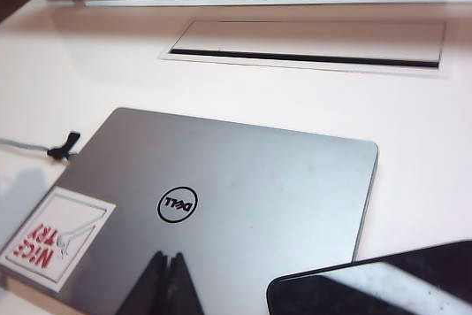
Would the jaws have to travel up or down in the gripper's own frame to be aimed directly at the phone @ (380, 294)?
You'd move down.
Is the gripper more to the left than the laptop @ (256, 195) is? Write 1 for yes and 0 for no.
1
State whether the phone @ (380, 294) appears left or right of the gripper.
Right.
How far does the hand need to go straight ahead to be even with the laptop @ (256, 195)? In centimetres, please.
21.5cm or so.
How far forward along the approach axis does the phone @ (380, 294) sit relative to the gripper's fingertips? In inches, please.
About 4.4in along the axis.
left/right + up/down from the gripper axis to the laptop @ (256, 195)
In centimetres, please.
The gripper should go 4.9cm right and 17.5cm down.
